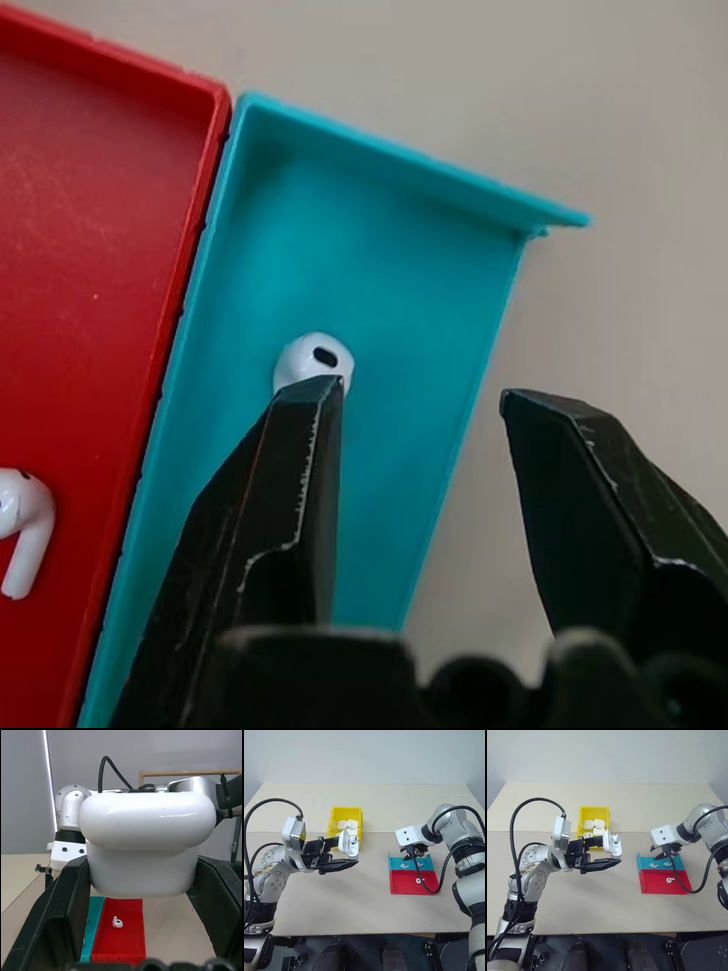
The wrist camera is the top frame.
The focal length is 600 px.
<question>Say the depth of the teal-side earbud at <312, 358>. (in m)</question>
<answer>0.137 metres</answer>
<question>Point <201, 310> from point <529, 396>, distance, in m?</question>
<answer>0.081 metres</answer>
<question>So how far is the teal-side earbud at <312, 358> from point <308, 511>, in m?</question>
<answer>0.075 metres</answer>
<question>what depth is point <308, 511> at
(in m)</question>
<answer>0.064 metres</answer>
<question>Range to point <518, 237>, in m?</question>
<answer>0.153 metres</answer>
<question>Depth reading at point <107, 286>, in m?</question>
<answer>0.141 metres</answer>
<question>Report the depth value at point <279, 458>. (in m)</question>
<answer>0.071 metres</answer>
